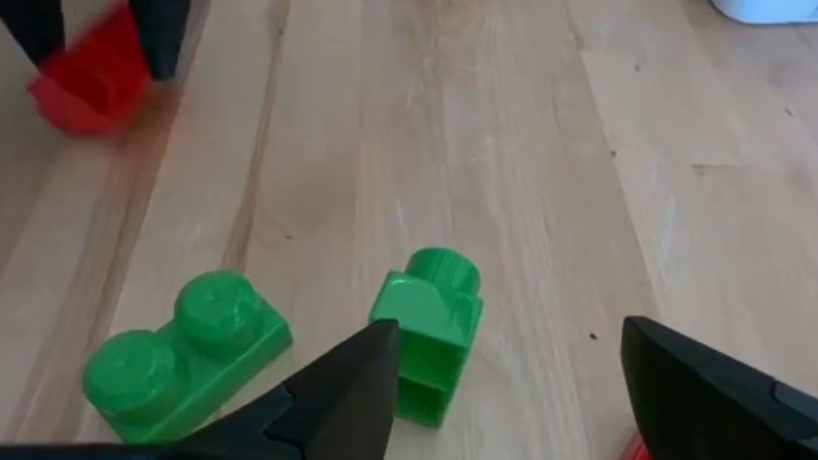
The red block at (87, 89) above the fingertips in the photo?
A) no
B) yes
B) yes
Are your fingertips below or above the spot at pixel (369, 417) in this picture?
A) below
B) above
B) above
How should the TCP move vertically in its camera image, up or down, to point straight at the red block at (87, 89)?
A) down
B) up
B) up
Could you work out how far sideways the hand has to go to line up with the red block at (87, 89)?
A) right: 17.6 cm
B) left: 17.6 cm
B) left: 17.6 cm
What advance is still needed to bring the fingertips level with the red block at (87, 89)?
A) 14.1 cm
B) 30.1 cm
A) 14.1 cm
